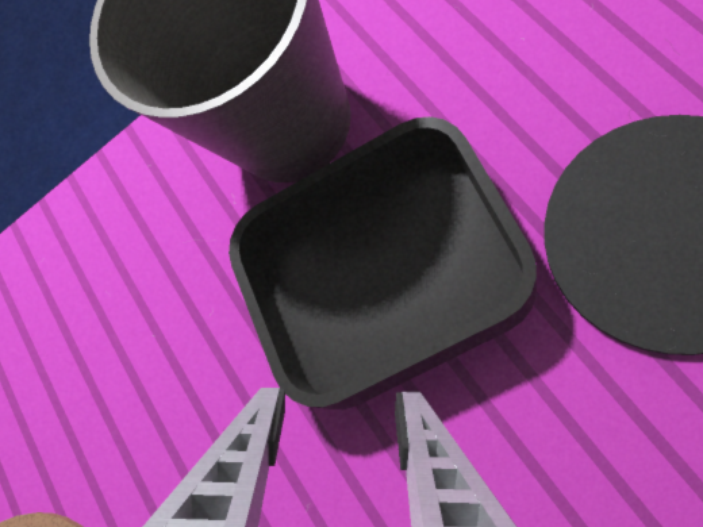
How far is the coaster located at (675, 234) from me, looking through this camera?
Looks like 22.2 cm.

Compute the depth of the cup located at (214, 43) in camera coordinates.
26.6 cm.

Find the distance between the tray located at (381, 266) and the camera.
25.3 cm.

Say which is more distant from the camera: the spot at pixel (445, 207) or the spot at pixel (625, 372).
The spot at pixel (445, 207) is further away.

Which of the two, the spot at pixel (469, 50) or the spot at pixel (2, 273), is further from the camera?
The spot at pixel (2, 273) is farther.

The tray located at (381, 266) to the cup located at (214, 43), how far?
Somewhere around 12.0 cm.

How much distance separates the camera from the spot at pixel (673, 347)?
Its depth is about 21.3 cm.

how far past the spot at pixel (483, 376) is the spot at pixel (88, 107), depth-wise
The spot at pixel (88, 107) is farther by 116.3 cm.

